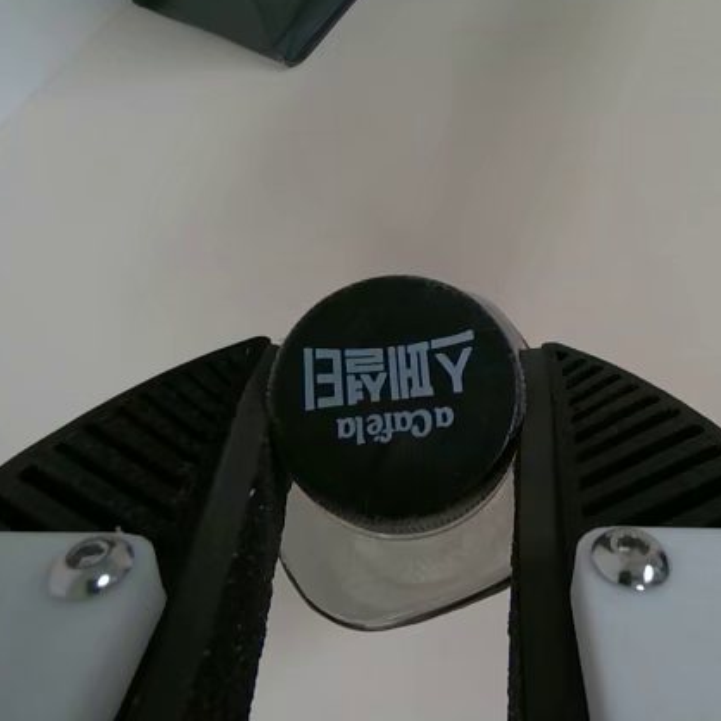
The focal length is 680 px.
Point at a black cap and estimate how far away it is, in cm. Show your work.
Position in the image: (395, 388)
Endpoints: (362, 525), (426, 280)
Apparent size = √((426 - 362)² + (525 - 280)²) = 253 px
Actual size ≈ 3.9 cm
Depth = focal length × actual size / apparent size = 680 × 3.9 / 253 = 10.5 cm
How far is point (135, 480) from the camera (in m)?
0.086
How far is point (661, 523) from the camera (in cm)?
8.3
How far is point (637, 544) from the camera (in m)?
0.070
